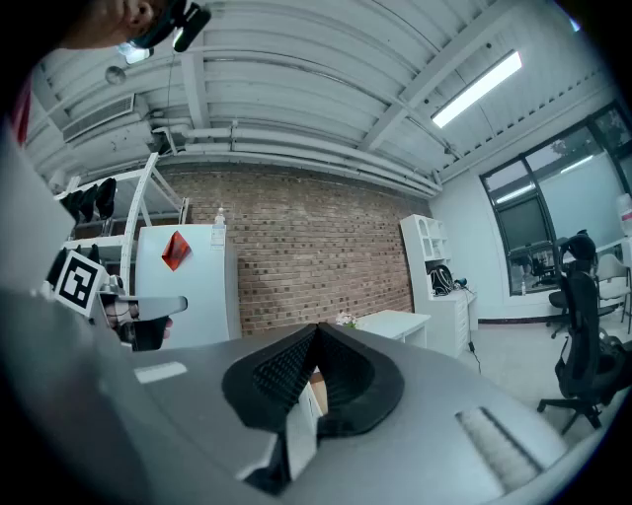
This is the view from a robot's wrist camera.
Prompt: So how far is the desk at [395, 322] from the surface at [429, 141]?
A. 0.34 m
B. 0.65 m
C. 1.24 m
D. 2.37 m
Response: D

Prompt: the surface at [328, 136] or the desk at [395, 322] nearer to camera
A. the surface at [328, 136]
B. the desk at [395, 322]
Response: B

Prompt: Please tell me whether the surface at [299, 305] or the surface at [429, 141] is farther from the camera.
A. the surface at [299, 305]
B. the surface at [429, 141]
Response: B

